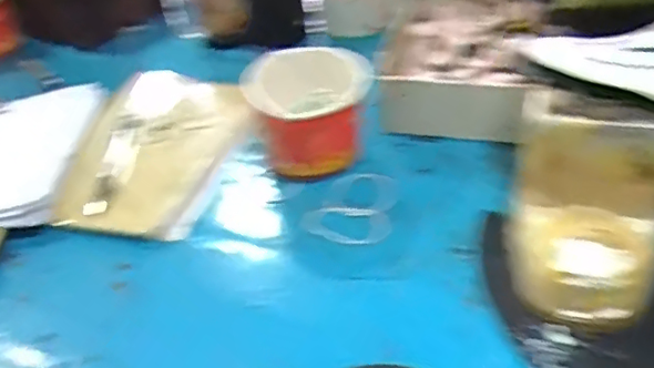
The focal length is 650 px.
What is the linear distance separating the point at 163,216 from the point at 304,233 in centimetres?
13.4

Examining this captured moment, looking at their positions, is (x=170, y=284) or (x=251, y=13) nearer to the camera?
(x=170, y=284)

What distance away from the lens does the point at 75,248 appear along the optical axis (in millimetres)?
550

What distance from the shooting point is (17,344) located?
487 millimetres

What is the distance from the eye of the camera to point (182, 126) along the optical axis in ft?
2.24

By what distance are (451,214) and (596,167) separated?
125 mm

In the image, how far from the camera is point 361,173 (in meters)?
0.59

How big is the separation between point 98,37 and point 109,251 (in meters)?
0.43

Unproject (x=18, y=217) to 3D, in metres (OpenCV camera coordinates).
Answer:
(-0.271, 0.030, 0.570)

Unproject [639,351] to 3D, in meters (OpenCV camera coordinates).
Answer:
(0.202, 0.109, 0.422)

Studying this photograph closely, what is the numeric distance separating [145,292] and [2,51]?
566 mm

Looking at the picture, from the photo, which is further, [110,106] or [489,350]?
[110,106]

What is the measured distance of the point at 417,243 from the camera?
1.742 ft

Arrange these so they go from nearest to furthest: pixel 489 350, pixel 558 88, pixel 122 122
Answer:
pixel 489 350
pixel 558 88
pixel 122 122

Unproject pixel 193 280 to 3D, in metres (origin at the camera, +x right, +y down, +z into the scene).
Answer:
(-0.108, 0.078, 0.525)

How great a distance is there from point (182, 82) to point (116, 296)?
30.3 centimetres

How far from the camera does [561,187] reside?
486 mm

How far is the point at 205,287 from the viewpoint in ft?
1.71

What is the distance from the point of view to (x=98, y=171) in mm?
620

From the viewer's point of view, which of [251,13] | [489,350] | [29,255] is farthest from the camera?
[251,13]

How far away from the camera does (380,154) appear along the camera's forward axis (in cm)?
61.0

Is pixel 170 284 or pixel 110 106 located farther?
pixel 110 106

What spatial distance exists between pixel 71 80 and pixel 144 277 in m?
0.37
